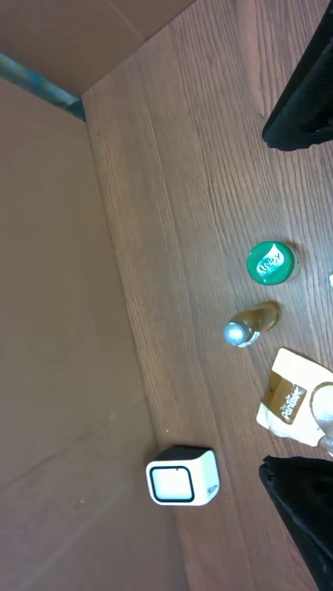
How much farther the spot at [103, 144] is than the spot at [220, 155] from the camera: 13.8 cm.
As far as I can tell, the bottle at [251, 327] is 42.3 cm from the camera.
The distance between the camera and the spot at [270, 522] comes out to 57.8 cm.
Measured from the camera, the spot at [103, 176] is 70.5 cm away.
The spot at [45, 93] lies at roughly 64.1 cm from the camera.
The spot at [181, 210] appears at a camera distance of 61.0 cm.
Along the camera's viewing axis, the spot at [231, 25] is 52.3 cm out.
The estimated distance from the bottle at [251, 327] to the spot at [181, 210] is 29.7 cm.
